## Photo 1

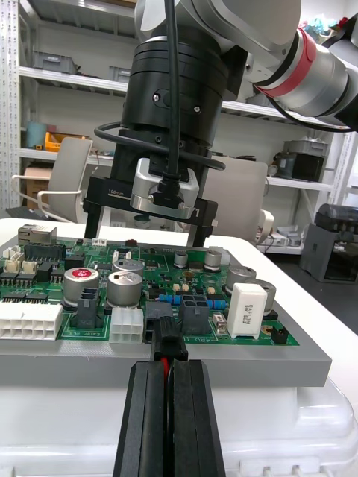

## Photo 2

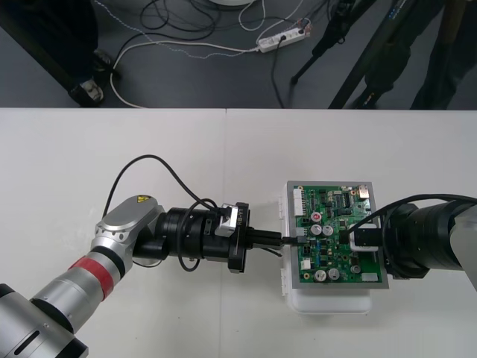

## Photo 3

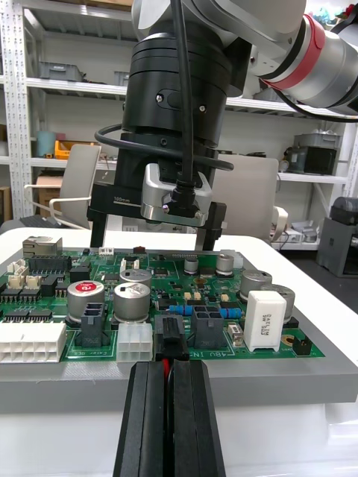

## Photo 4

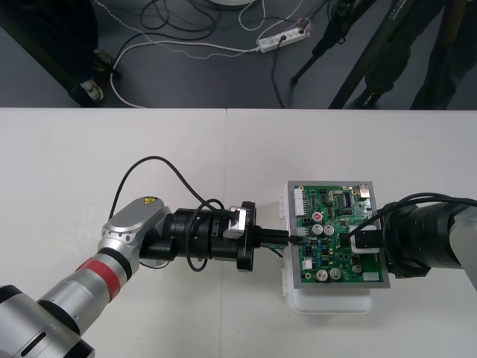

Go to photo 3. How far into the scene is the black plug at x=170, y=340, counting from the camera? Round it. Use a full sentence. Along the camera's viewing axis, the black plug at x=170, y=340 is 11 centimeters out.
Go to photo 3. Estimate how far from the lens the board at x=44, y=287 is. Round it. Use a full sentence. The board at x=44, y=287 appears at a camera distance of 17 centimeters.
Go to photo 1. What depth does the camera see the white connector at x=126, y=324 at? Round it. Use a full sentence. From the lens, the white connector at x=126, y=324 is about 13 centimeters away.
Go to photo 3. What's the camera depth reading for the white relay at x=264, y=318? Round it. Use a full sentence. The range from the camera to the white relay at x=264, y=318 is 13 centimeters.
